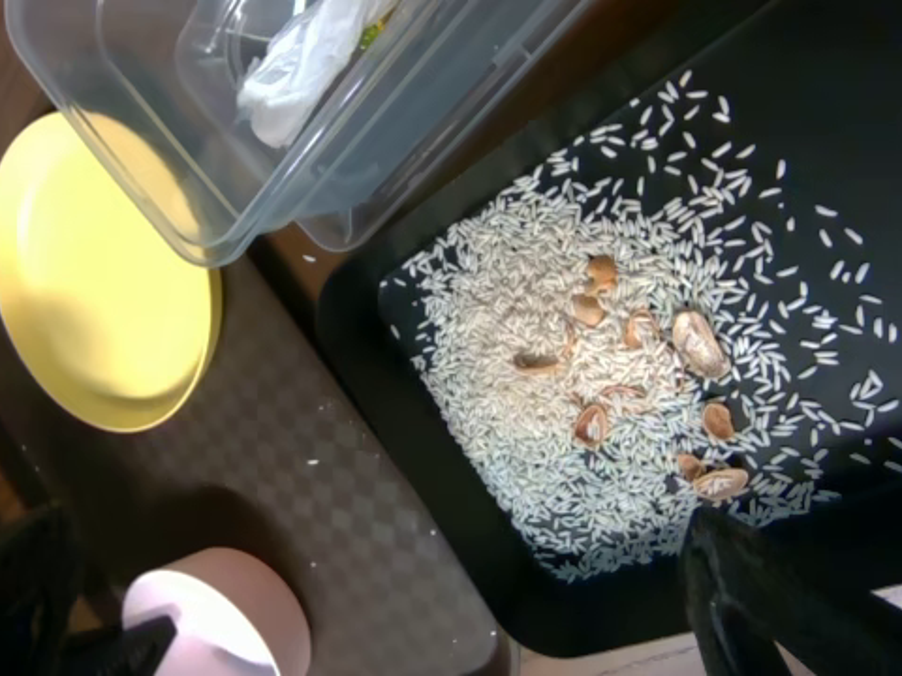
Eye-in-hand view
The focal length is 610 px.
The yellow plate seen at (108, 307) lands on which side, right or left, if the image is flipped top-to-bottom? Answer in JSON.
Answer:
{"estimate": "left"}
If the robot turns its camera a little to the right, does the yellow plate seen at (108, 307) move toward the middle of the view? Answer in JSON.
Answer:
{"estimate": "no"}
